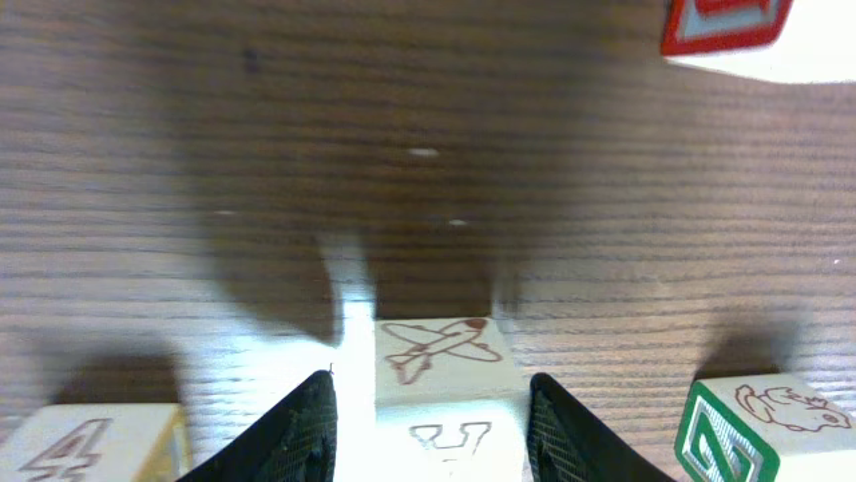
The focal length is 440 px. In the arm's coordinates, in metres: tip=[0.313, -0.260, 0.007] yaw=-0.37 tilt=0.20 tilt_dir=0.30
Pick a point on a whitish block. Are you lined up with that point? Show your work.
Whitish block: at (452, 392)
Going straight down, the gripper lands at: (427, 395)
Error right in the image ≈ 0.003 m
Error up in the image ≈ 0.010 m
Image right, in the arm's axes = (cos(yaw), sin(yaw)) = (cos(-0.37), sin(-0.37)) = (0.932, -0.362)
Image up, in the arm's axes = (-sin(yaw), cos(yaw)) = (0.362, 0.932)
Move = error right · image right + error up · image up = 0.003 · (0.932, -0.362) + 0.010 · (0.362, 0.932) = (0.006, 0.008) m
Goal = tip + move = (0.313, -0.260) + (0.006, 0.008) = (0.319, -0.252) m
Length of the move = √(0.006² + 0.008²) = 0.010 m
Lined up (within 0.02 m)? 0.010 < 0.02, so yes
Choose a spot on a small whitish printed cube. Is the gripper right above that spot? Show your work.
Small whitish printed cube: at (763, 433)
Going straight down, the gripper lands at: (427, 395)
Error right in the image ≈ 0.081 m
Error up in the image ≈ -0.013 m
Image right, in the arm's axes = (cos(yaw), sin(yaw)) = (cos(-0.37), sin(-0.37)) = (0.932, -0.362)
Image up, in the arm's axes = (-sin(yaw), cos(yaw)) = (0.362, 0.932)
Move = error right · image right + error up · image up = 0.081 · (0.932, -0.362) + (-0.013) · (0.362, 0.932) = (0.071, -0.041) m
Goal = tip + move = (0.313, -0.260) + (0.071, -0.041) = (0.384, -0.301) m
Length of the move = √(0.071² + (-0.041)²) = 0.082 m
Lined up (within 0.02 m)? 0.082 ≥ 0.02, so no
